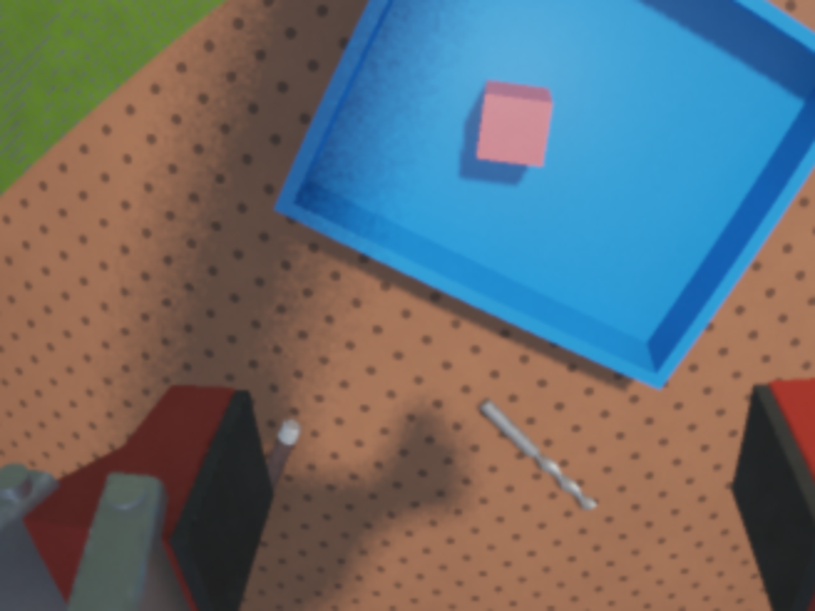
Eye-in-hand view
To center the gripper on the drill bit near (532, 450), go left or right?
right
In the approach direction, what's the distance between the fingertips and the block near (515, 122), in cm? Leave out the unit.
16.8
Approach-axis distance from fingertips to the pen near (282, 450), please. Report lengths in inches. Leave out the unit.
7.1
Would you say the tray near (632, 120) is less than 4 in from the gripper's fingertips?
No
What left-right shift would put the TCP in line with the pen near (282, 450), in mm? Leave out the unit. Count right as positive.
-97
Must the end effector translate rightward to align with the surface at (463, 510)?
No
